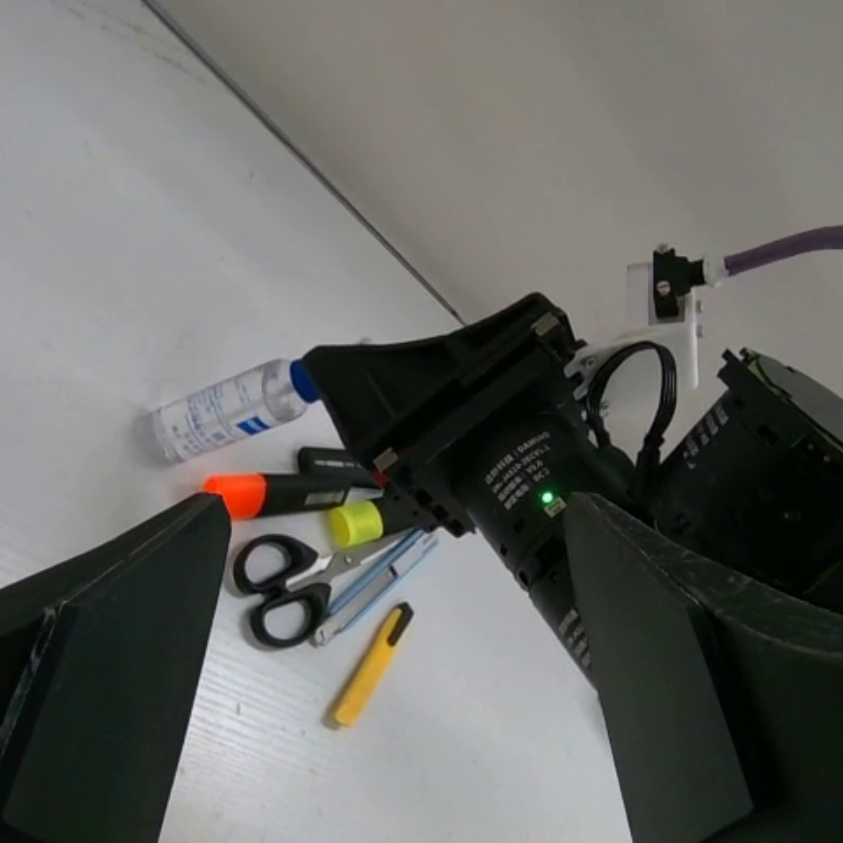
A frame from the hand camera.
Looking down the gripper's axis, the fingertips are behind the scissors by 10.1 cm.
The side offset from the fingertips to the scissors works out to 6.8 cm to the left.
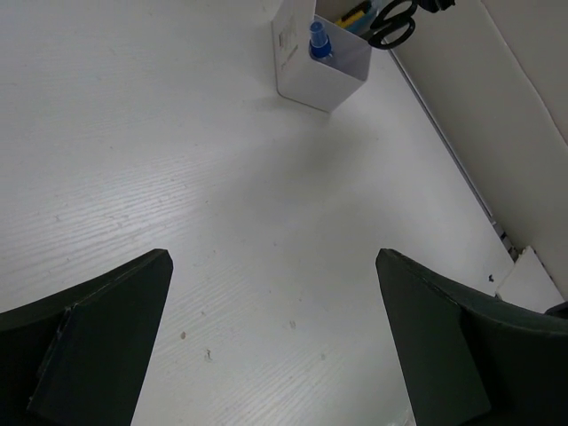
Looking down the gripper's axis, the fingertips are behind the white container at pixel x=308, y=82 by 32.2 cm.
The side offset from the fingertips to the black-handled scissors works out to 12.8 cm to the right.
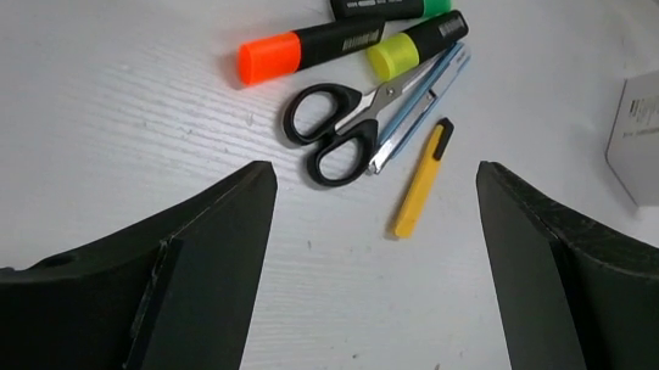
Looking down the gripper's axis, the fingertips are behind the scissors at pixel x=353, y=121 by 11.3 cm.
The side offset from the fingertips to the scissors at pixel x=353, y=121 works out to 1.9 cm to the left.
